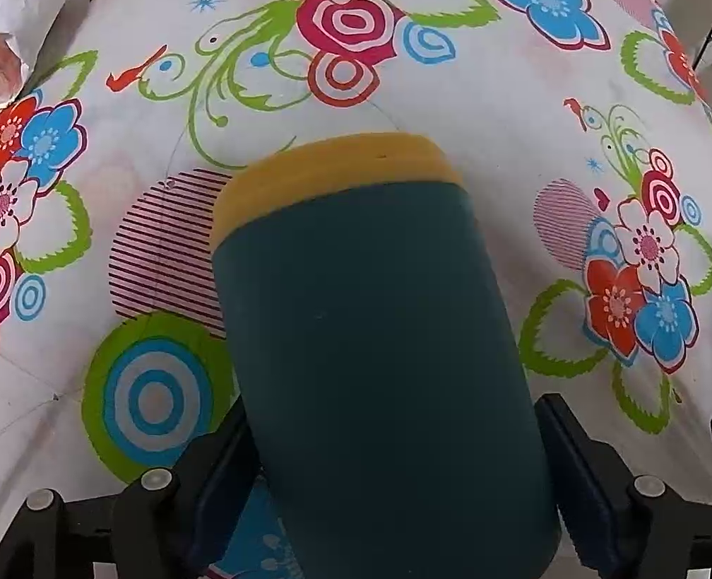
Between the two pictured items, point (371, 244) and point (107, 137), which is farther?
point (107, 137)

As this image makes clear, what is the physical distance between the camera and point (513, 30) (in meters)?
0.18

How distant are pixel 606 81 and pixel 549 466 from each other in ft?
0.65

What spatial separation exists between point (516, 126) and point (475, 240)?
0.10 meters

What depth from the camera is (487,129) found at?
0.525 feet

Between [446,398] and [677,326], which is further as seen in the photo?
[677,326]

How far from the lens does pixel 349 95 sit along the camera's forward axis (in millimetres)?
157

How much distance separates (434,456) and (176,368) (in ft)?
0.28

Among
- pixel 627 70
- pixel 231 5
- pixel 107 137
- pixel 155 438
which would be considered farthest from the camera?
pixel 627 70

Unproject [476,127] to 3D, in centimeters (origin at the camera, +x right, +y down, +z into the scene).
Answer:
(4.7, -6.5, 16.0)

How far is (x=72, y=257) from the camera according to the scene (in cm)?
12.9

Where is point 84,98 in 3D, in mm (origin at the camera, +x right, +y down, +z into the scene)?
(-118, -79, 146)

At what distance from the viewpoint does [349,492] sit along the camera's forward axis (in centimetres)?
7.5

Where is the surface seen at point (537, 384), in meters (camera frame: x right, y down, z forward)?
(0.061, 0.033, 0.135)

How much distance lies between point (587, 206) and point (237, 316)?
5.59 inches

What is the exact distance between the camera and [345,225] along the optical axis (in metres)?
0.08

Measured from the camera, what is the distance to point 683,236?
0.16 m

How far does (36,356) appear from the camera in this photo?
11.9 centimetres

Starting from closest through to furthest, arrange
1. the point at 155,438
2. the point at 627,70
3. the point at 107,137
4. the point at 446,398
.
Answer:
1. the point at 446,398
2. the point at 155,438
3. the point at 107,137
4. the point at 627,70

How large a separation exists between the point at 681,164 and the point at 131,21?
28.8cm

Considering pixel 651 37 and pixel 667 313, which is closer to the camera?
pixel 667 313

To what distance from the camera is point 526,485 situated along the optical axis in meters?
0.08

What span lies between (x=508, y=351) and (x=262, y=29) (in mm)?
165
